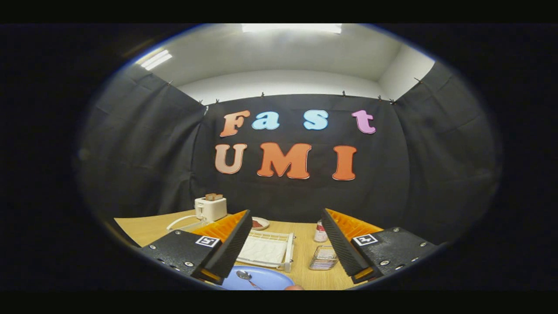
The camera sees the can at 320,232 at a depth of 45 centimetres.
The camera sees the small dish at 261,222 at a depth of 71 centimetres.
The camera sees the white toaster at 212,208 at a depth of 63 centimetres.
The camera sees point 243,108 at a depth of 106 centimetres.
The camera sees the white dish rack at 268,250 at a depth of 39 centimetres.
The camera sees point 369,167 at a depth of 81 centimetres.
